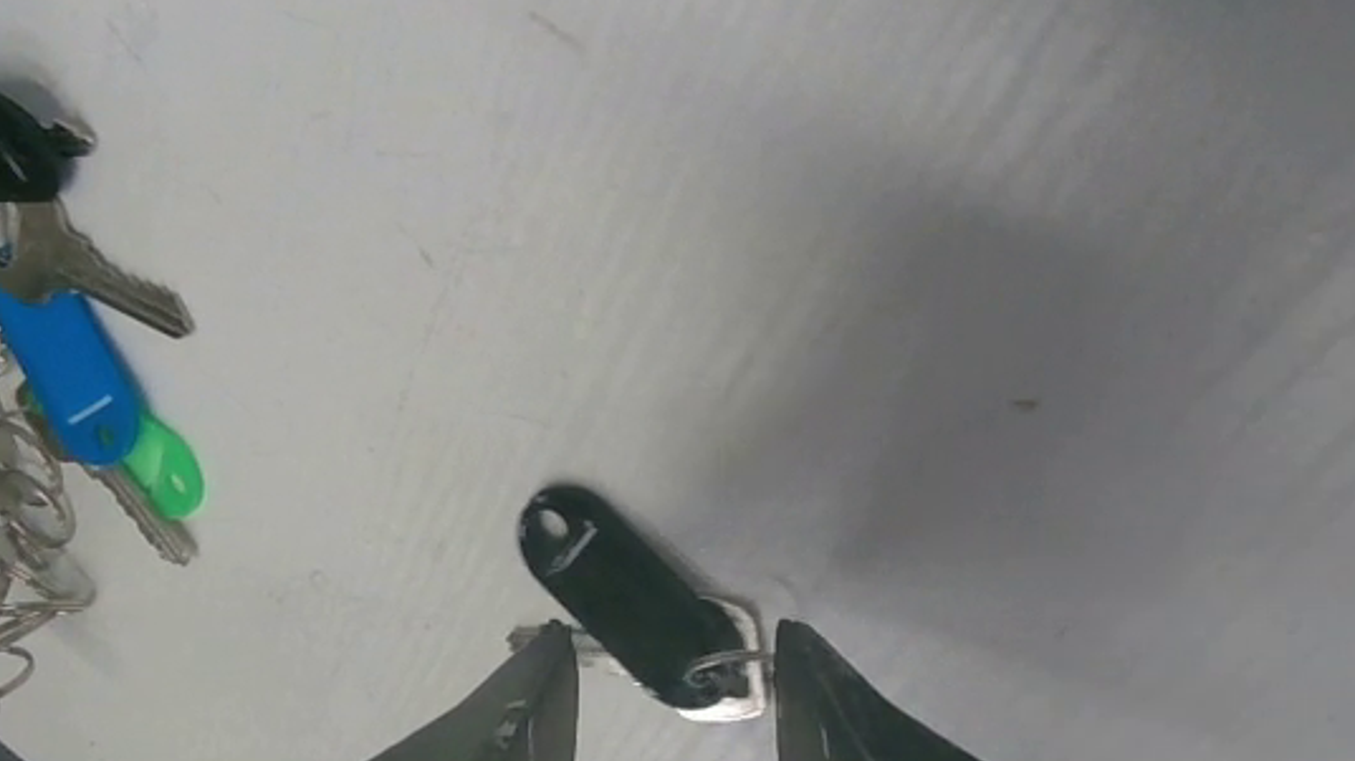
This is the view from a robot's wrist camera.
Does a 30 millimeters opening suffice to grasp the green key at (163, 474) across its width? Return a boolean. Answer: True
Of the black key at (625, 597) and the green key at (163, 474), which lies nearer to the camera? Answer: The black key
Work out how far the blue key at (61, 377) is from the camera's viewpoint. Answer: 205 millimeters
